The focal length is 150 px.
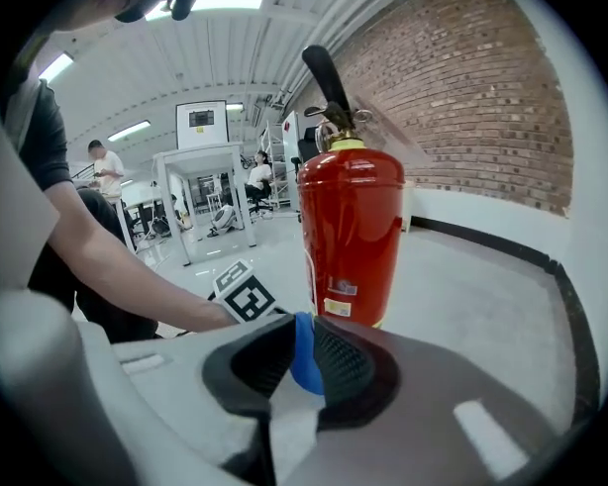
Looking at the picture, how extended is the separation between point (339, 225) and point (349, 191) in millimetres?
33

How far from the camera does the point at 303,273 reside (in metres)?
0.721

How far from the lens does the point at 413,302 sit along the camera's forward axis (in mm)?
427

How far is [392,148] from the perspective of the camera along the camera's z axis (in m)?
1.237

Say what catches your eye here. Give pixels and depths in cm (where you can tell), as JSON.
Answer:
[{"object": "white table", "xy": [199, 159], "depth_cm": 83.5}, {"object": "brick wall", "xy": [463, 108]}]

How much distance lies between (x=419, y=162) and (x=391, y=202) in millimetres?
1483

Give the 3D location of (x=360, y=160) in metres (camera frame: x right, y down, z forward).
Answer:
(0.050, -0.073, 0.117)

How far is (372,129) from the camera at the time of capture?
1.354 m

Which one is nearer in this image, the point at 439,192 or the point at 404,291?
the point at 404,291

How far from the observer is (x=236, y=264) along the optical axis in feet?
0.765

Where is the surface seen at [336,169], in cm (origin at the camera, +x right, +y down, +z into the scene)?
(2.9, -6.5, 12.4)

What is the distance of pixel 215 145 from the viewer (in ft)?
2.597

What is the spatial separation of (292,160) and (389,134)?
41.14 inches

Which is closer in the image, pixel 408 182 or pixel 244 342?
pixel 244 342

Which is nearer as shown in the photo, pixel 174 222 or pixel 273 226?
pixel 174 222

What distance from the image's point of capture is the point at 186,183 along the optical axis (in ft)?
4.201

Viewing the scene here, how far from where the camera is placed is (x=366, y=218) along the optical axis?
0.131 metres

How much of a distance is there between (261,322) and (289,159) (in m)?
2.494
